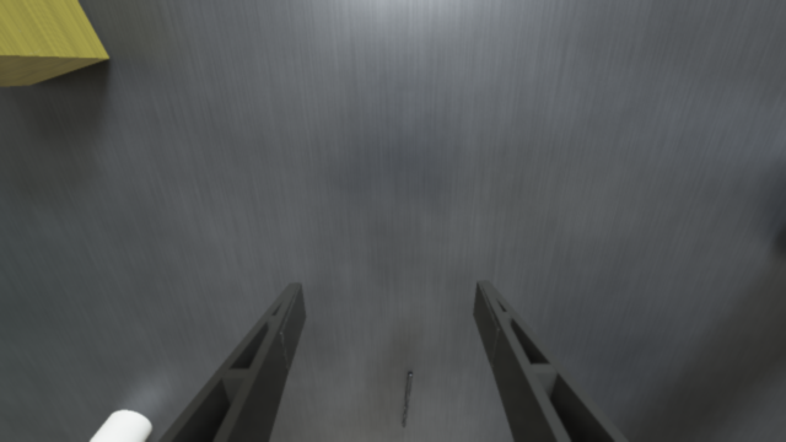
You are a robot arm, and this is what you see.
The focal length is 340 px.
The along-axis distance from the fingertips to the drill bit works out to 0.05 m.
Lining the jaws up with the drill bit requires a translation of 0.01 m right and 0.13 m down.
In the plane at right angles to the fingers, the tool must move to align with the surface at (622, 55) by 0.10 m right and 0.09 m up.
To center the surface at (499, 27) on the tool axis, the gripper moves 0.05 m right and 0.10 m up.
For the fingertips to be even with the surface at (622, 55), the arm must advance 0.06 m.
